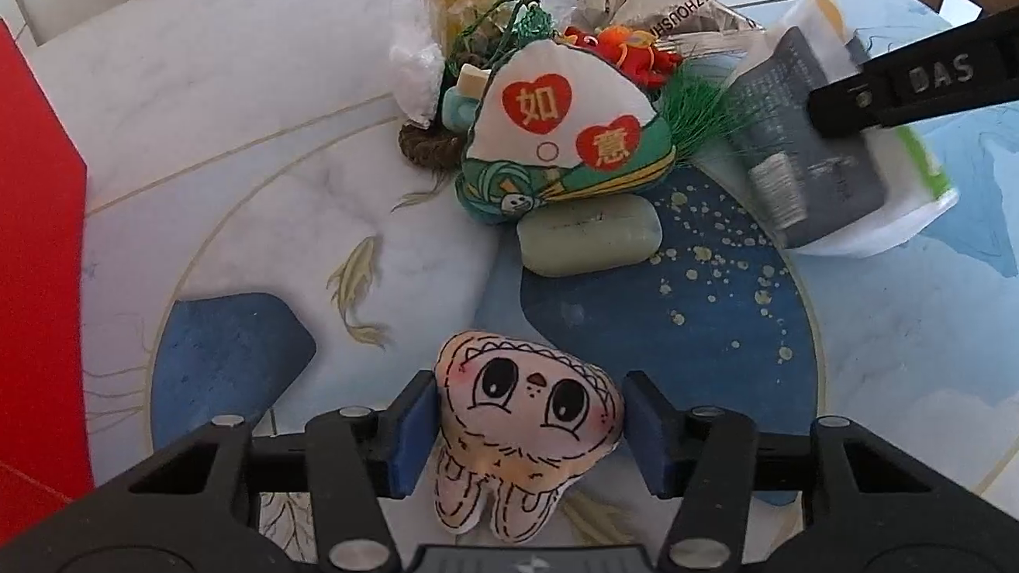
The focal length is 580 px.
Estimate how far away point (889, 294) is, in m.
0.200
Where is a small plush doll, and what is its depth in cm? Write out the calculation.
Pixel: (530, 415)
Endpoints: (441, 427), (603, 455)
Size in pixels = √((603 − 441)² + (455 − 427)²) = 164 px
Physical size ≈ 4.0 cm
Distance from the camera = focal length × physical size ÷ size in pixels = 580 × 4.0 ÷ 164 = 14.1 cm
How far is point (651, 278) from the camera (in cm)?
20.8
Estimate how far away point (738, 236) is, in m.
0.220
